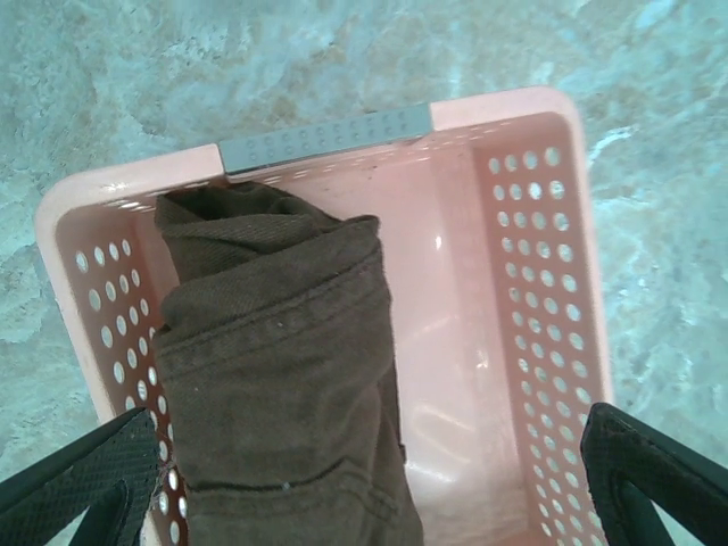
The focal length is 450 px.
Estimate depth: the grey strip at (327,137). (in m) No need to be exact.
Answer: 0.16 m
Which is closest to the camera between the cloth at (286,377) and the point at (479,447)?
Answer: the cloth at (286,377)
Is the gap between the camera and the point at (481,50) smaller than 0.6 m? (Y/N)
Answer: Y
